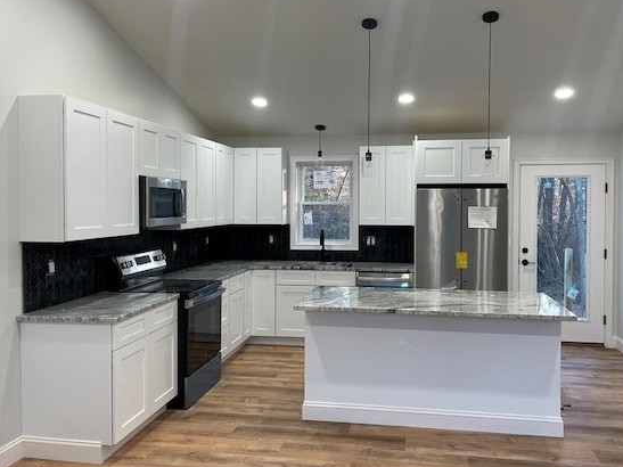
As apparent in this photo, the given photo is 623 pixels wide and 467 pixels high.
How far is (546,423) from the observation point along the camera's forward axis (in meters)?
3.13

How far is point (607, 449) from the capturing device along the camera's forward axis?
297 centimetres

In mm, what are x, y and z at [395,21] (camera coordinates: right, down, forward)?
(640, -1612, 3568)

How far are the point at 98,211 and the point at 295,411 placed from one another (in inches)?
78.2

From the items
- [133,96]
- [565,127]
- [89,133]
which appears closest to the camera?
[89,133]

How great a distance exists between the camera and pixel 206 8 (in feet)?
11.7

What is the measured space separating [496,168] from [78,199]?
3795 mm

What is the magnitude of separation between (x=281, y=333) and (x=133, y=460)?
2522 millimetres

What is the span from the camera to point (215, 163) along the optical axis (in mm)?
5048

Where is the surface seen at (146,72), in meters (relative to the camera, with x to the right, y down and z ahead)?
(-1.49, -1.45, 4.32)

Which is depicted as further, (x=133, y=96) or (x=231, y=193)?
(x=231, y=193)

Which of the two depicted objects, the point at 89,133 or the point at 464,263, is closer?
the point at 89,133

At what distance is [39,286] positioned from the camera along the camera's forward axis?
3087 millimetres

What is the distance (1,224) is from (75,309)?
0.66 meters

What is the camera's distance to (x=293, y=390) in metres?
4.02

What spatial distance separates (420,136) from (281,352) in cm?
294

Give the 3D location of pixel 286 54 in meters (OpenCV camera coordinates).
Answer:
(-0.21, -1.55, 4.10)

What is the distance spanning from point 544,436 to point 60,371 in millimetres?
3080

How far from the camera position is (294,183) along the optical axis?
5881mm

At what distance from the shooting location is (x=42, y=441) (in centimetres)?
296

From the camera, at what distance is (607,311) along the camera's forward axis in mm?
5255

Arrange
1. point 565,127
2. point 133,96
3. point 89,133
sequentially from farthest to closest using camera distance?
point 565,127, point 133,96, point 89,133
